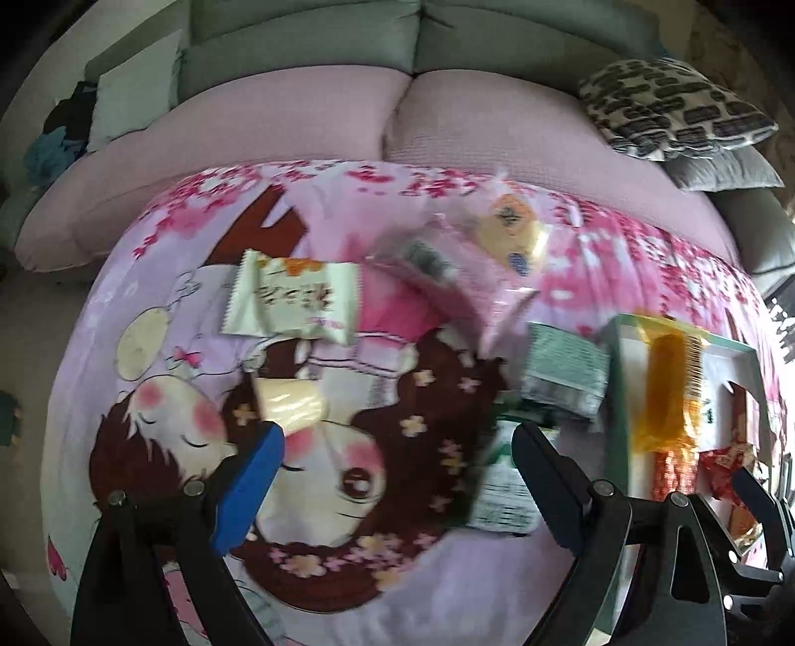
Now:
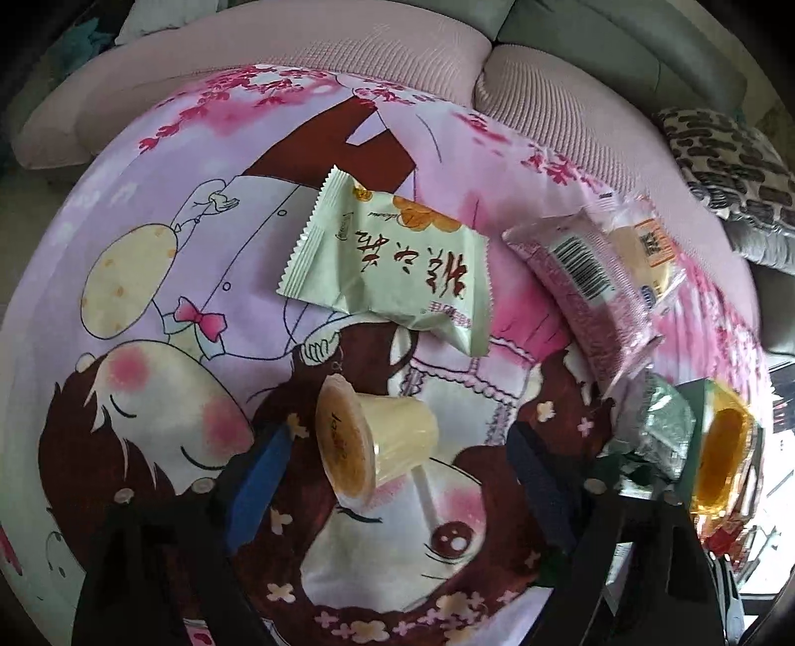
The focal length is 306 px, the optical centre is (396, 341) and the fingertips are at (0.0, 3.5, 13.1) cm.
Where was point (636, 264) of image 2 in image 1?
[496, 239]
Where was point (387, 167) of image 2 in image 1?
[287, 237]
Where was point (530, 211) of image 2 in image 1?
[399, 231]
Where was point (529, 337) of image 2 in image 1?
[401, 325]
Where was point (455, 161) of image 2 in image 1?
[339, 214]
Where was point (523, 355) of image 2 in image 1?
[395, 339]
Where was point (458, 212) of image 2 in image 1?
[337, 252]
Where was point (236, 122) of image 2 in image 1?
[194, 227]
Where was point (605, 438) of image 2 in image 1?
[498, 392]
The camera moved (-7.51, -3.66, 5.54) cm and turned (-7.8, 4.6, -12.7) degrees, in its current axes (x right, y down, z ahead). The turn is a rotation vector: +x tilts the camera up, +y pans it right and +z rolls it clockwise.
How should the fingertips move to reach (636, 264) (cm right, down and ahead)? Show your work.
Match in image 1: (496, 239)
Lens distortion: too large to triangulate
Depth by eye ≈ 14.3 cm
Right of the camera ≈ 15.0 cm
Down from the camera ≈ -4.8 cm
Offset = (right, down, depth) - fingertips = (15.0, -4.8, 14.3) - (0.0, 3.5, 13.1) = (15.0, -8.3, 1.2) cm
Between the fingers? no
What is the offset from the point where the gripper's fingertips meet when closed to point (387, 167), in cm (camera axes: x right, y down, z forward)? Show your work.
Match in image 1: (287, 237)
Lens distortion: too large to triangulate
Depth by eye ≈ 15.1 cm
Right of the camera ≈ -0.5 cm
Down from the camera ≈ -9.7 cm
Offset = (right, down, depth) - fingertips = (-0.5, -9.7, 15.1) - (0.0, 3.5, 13.1) = (-0.5, -13.2, 2.0) cm
Between the fingers? no
